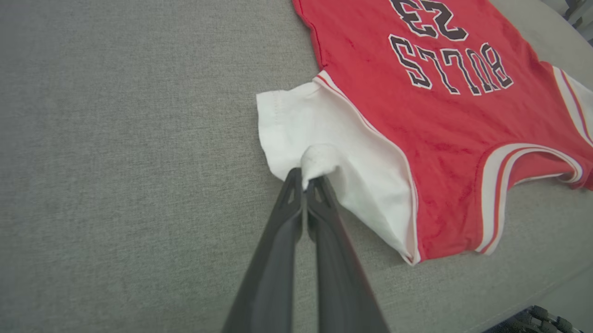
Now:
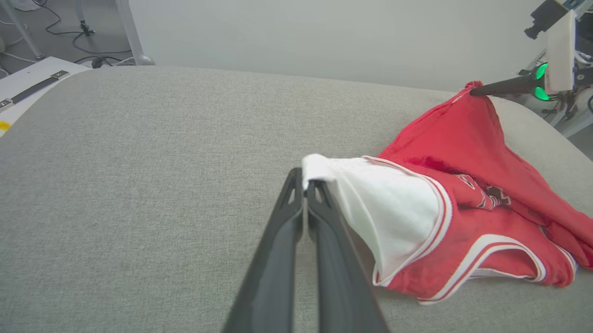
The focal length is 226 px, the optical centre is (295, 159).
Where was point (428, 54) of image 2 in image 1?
out of view
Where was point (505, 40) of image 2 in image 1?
out of view
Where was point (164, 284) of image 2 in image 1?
[115, 226]
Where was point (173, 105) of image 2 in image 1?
out of view
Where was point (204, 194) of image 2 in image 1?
[155, 101]
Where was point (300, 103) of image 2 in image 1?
out of view
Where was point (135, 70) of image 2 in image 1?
out of view
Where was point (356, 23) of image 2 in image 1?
out of view
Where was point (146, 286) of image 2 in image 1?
[88, 232]
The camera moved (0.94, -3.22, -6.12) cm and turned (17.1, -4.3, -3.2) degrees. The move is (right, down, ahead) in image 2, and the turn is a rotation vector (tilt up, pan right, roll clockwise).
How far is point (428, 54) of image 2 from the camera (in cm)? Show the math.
In image 1: out of view, so can't triangulate
Depth by eye ≈ 60.8 cm
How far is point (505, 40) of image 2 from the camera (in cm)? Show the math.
In image 1: out of view, so can't triangulate
Depth by eye ≈ 58.3 cm
